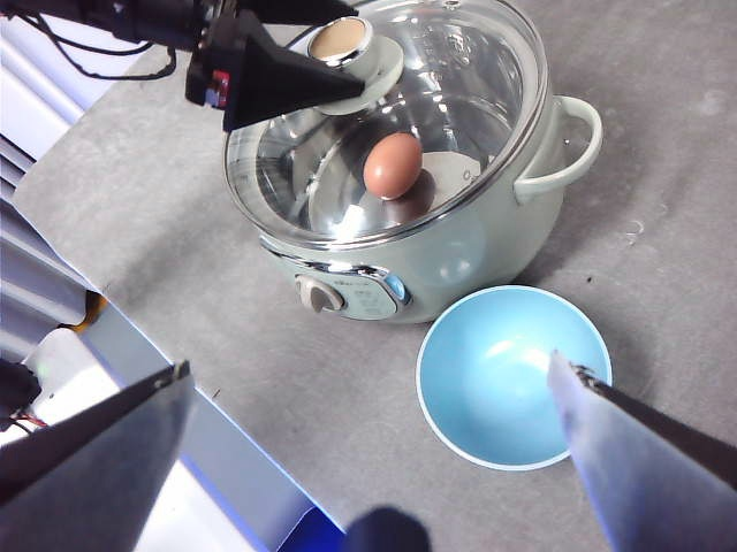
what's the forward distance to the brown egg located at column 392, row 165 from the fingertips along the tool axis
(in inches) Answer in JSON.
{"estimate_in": 11.5}
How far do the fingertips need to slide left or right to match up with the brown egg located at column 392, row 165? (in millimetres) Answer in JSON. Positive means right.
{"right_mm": 12}
